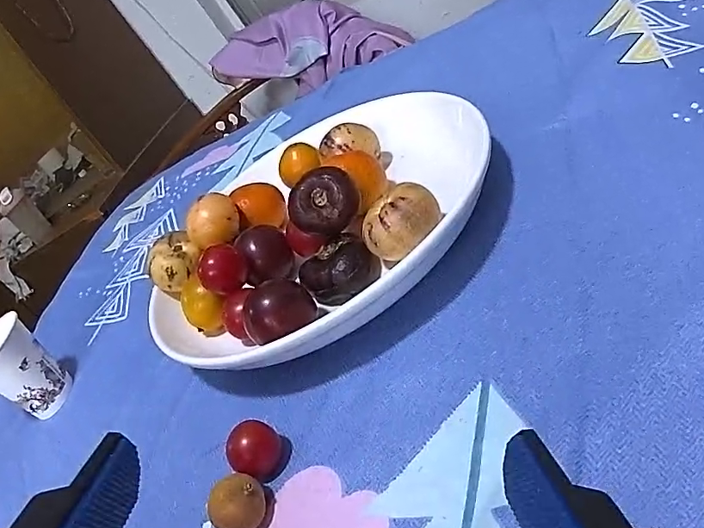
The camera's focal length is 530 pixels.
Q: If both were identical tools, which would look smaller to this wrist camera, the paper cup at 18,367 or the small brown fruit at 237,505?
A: the paper cup
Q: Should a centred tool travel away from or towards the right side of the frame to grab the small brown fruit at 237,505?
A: away from
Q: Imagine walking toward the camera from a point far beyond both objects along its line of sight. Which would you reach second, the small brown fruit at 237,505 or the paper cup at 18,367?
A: the small brown fruit
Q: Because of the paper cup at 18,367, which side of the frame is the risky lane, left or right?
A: left
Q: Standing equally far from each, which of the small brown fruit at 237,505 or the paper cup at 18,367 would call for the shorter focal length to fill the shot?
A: the paper cup
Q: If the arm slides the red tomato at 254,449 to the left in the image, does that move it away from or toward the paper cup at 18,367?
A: toward
